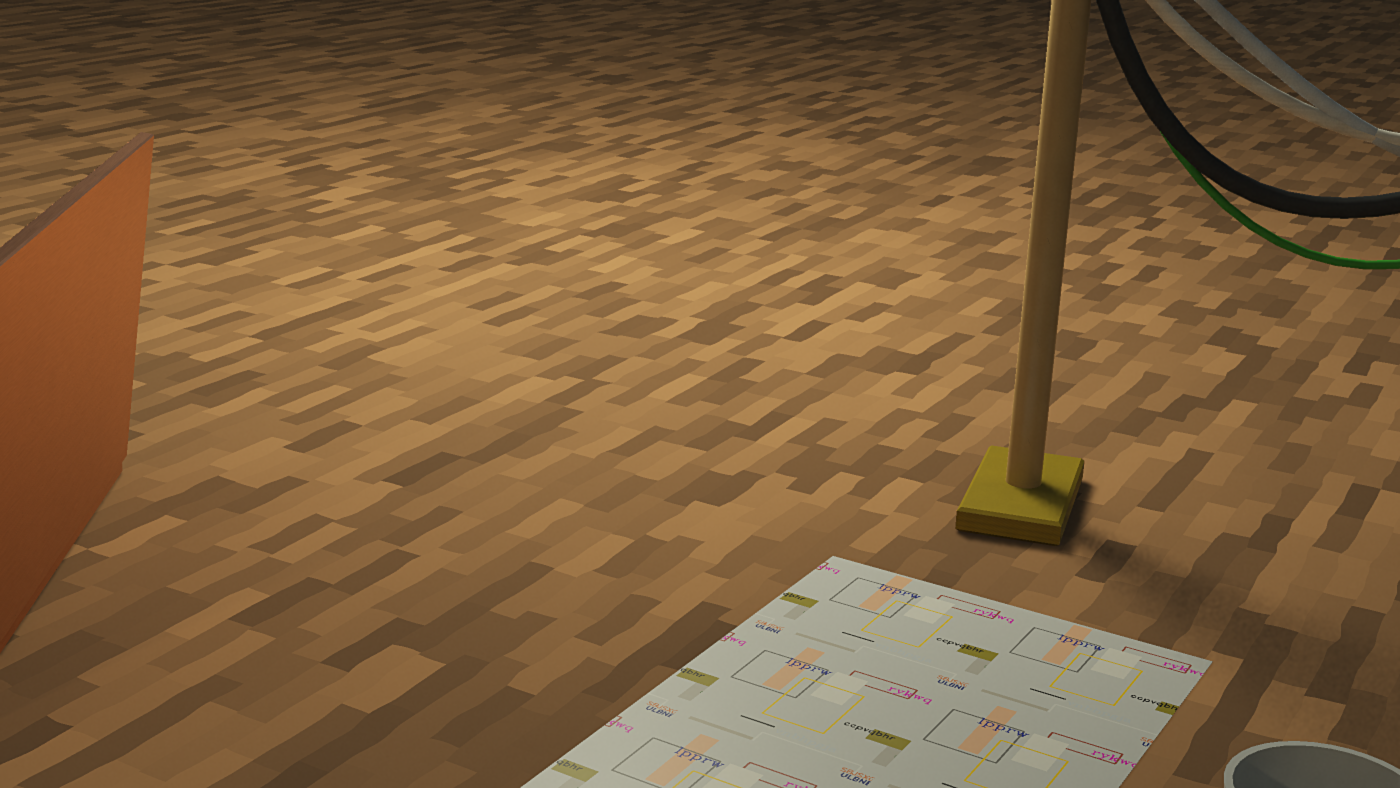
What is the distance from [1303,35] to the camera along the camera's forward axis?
2985 millimetres

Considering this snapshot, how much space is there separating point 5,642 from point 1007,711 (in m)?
0.473

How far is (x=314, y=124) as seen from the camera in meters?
2.035

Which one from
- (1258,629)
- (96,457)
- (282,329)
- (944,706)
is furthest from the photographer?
(282,329)

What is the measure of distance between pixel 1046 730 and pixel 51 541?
502 mm

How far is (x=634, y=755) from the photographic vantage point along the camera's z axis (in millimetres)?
776

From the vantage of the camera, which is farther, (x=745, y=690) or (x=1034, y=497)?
(x=1034, y=497)

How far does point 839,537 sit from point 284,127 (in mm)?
1213

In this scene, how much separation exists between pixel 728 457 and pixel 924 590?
20.8 cm

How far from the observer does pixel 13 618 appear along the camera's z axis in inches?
33.66

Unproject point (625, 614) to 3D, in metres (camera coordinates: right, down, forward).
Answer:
(-0.038, 0.112, 0.903)

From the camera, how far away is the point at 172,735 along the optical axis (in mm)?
780

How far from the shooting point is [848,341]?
133.8cm

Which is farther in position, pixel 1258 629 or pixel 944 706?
pixel 1258 629

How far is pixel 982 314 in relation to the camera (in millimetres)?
1414

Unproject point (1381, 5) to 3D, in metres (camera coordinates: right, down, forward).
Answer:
(1.303, -0.743, 3.411)

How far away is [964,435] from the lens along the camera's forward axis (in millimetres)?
1159

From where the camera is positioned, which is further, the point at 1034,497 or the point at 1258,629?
the point at 1034,497

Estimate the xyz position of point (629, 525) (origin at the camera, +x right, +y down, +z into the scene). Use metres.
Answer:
(-0.040, 0.074, 1.007)

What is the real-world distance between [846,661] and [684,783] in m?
0.137

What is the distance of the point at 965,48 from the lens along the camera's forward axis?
2.731m

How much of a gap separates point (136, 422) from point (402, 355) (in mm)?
208

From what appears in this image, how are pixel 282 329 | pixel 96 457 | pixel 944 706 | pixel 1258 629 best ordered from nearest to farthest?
pixel 944 706 < pixel 1258 629 < pixel 96 457 < pixel 282 329
